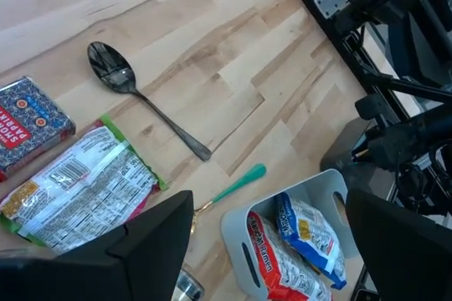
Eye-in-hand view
[request] Before approaching the silver spoon, how far must I move horizontally and vertically to be lined up? Use cm. Format: JSON Positive means left and up.
[reply] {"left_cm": 17.4, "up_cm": 4.3}
[request] Robot, how far are your fingertips from the red spice tin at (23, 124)? Use cm. Format: JSON
[reply] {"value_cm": 26.4}
[request] How far laterally do the gripper fingers have to travel to be aligned with the snack packet at (305, 230)? Use cm. Format: JSON Use signs: + is left.
[reply] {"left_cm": -6.6}
[request] tcp to the silver spoon along the approach axis, how far
Use cm. Format: JSON
[reply] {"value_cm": 24.3}
[request] From the tips of the fingers, how far is it to the teal handle? Use cm. Format: JSON
[reply] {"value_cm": 32.1}
[request] In the gripper frame, how far must I translate up or down so I'm aligned with the snack packet at (305, 230)? Use cm. Format: JSON Positive means up.
[reply] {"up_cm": -15.6}
